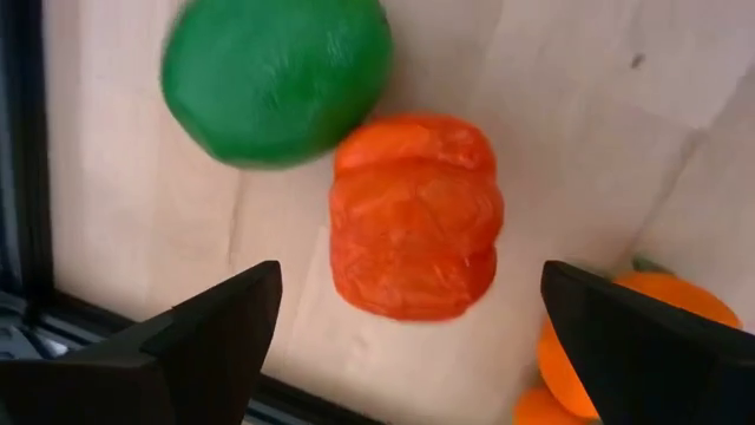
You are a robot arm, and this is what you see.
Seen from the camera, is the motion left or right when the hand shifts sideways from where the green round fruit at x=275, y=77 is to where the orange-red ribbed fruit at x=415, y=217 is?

right

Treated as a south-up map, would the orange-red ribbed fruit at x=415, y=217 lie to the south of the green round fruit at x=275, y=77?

no

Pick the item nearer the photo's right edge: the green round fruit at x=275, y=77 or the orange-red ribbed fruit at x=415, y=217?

the orange-red ribbed fruit

